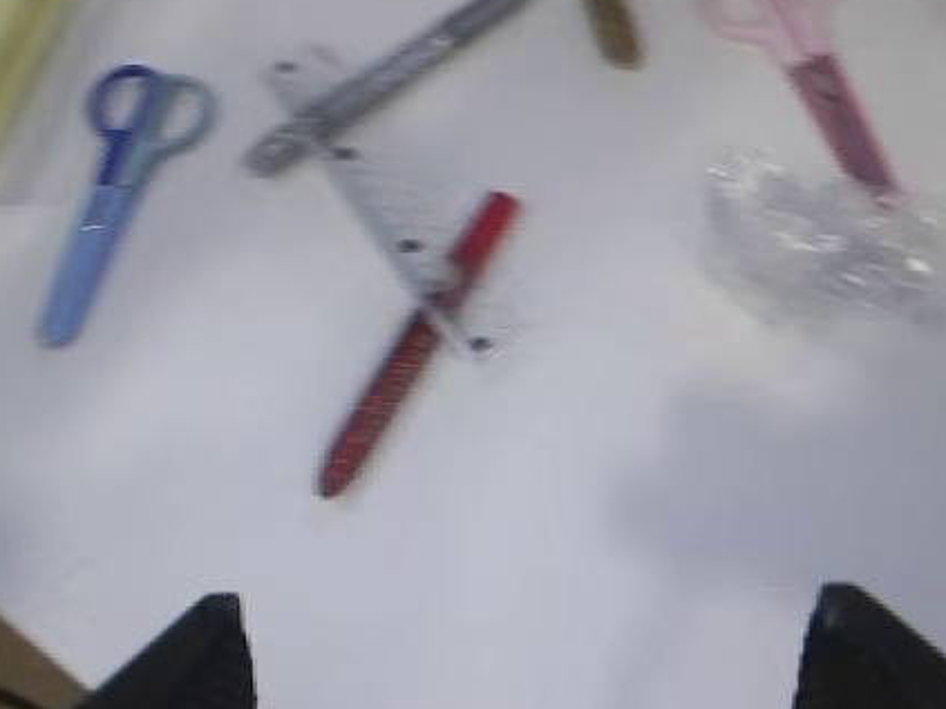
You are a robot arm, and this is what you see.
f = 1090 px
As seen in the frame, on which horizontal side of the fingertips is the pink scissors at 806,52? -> right
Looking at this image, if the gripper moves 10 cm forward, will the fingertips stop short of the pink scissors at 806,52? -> Yes
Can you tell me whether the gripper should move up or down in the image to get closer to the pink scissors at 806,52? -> up
